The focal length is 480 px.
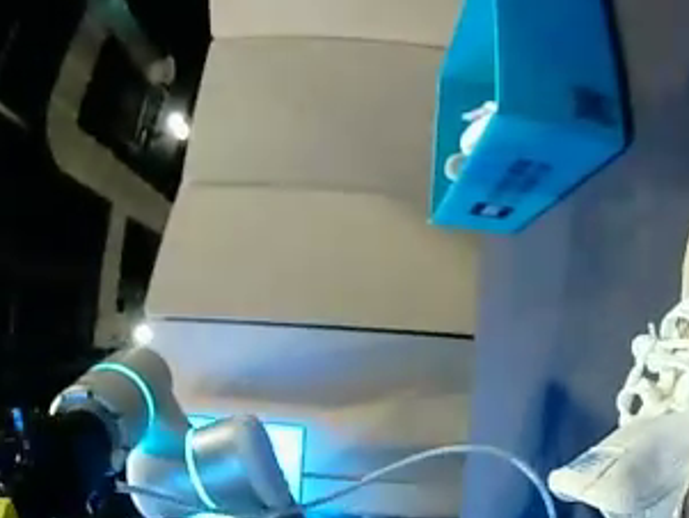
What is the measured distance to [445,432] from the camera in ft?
6.621

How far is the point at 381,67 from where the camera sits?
2.254 metres

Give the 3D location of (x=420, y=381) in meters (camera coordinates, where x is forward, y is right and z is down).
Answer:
(1.941, 0.313, 0.508)

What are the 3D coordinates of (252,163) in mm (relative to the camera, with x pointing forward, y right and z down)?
(2197, -427, -451)

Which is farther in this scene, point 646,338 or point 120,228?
point 120,228

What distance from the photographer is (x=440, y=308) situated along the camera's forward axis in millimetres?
1907

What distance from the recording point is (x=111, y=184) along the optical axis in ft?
16.736

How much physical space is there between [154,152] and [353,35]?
390.3 centimetres

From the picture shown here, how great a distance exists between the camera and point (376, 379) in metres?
1.940

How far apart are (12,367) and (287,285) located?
3.662 meters

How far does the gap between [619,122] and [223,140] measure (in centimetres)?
203.2

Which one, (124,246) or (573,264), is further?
(124,246)

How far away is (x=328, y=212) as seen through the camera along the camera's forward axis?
211.0 centimetres

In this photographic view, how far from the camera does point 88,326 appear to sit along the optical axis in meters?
4.835

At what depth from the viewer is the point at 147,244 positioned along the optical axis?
215.24 inches

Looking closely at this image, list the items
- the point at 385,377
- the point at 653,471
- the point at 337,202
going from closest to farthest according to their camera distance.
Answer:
the point at 653,471
the point at 385,377
the point at 337,202

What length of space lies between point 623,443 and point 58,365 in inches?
212.31

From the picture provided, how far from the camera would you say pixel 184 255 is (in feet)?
6.614

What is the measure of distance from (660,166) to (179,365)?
1.938 metres

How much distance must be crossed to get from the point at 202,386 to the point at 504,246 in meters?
1.568

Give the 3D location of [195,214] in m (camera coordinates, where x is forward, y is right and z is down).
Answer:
(2.122, -0.673, -0.223)

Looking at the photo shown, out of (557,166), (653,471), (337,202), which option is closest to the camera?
(653,471)
